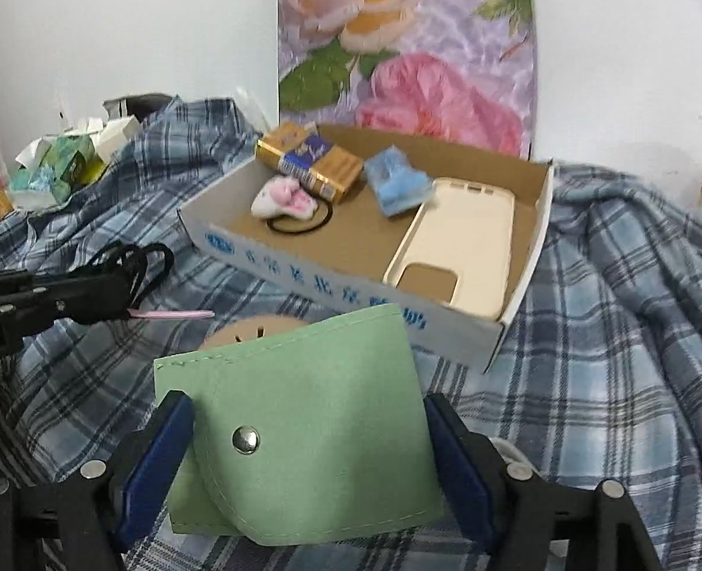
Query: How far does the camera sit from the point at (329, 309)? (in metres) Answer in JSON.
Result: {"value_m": 0.216}
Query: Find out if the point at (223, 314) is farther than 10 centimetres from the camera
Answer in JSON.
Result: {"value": true}
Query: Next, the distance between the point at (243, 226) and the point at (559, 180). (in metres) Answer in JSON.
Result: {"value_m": 0.276}
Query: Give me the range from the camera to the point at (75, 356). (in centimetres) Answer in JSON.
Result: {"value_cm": 18.0}
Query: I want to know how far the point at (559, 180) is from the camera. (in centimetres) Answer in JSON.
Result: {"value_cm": 26.7}
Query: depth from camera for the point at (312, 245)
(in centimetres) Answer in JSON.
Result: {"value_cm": 26.3}
